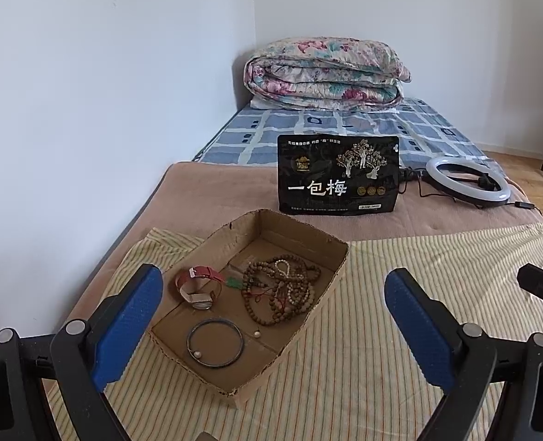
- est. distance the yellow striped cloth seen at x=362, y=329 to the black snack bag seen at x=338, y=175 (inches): 11
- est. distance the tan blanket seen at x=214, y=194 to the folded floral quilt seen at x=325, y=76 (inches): 32
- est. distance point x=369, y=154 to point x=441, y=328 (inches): 19
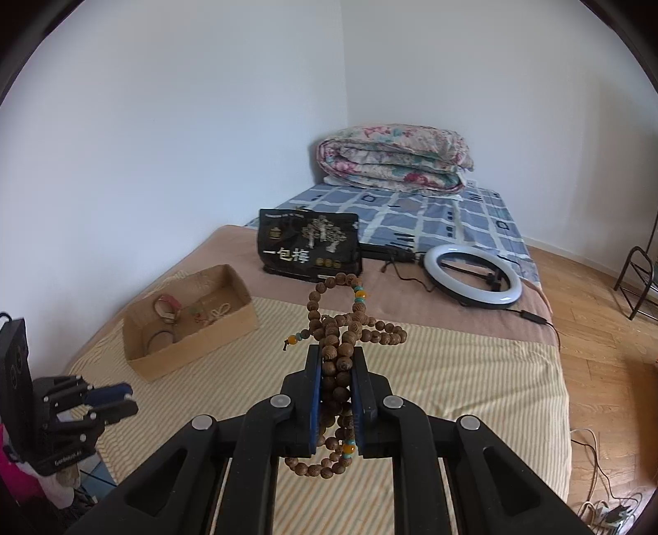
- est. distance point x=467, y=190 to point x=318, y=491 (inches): 59
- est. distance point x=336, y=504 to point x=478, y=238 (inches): 32
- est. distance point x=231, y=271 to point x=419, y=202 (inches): 33
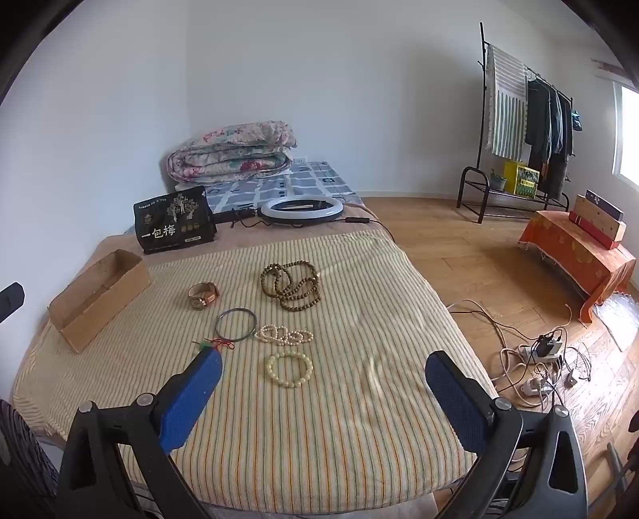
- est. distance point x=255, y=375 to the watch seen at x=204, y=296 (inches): 7
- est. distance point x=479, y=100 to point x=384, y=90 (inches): 37
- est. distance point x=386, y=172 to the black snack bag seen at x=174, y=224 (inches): 67
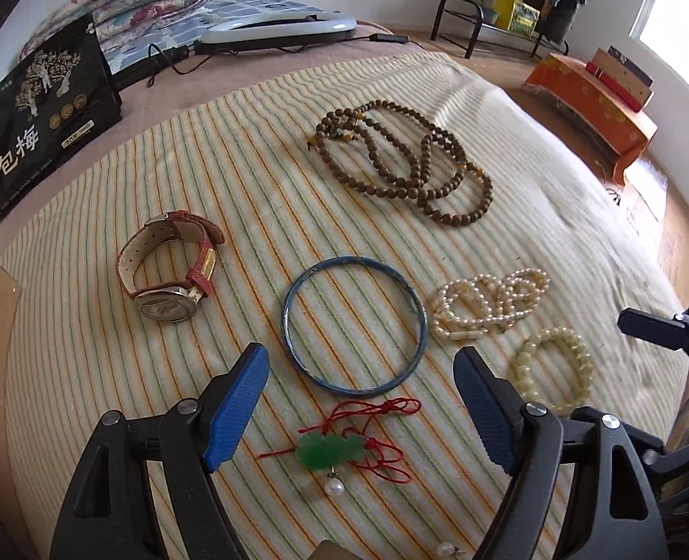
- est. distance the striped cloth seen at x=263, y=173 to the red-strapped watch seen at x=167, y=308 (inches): 4
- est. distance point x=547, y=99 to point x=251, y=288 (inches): 68
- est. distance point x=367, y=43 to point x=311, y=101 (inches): 9
